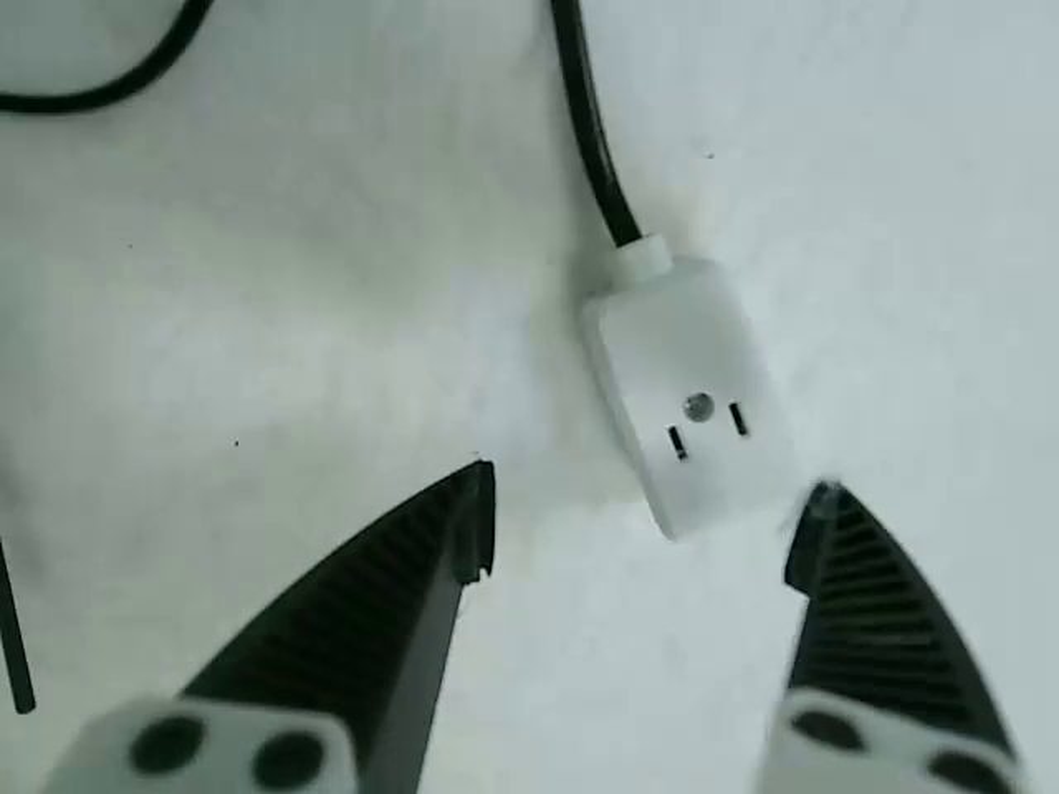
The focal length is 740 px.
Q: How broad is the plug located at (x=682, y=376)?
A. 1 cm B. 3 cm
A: B.
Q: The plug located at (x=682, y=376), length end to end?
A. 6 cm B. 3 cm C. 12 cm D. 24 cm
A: A.
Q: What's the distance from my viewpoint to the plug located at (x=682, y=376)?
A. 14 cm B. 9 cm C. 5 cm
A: A.
